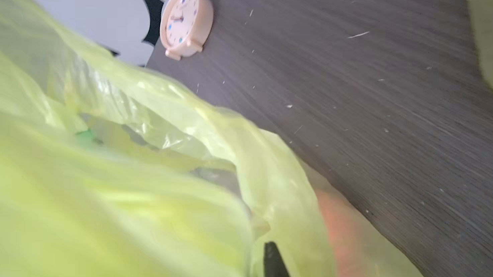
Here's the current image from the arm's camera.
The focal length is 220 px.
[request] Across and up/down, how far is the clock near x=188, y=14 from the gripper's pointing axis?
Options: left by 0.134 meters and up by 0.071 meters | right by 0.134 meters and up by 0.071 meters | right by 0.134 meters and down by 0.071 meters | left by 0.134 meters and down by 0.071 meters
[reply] left by 0.134 meters and up by 0.071 meters
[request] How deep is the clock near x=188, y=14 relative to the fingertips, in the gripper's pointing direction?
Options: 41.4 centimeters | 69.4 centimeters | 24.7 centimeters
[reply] 41.4 centimeters
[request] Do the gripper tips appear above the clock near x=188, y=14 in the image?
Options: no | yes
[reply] no
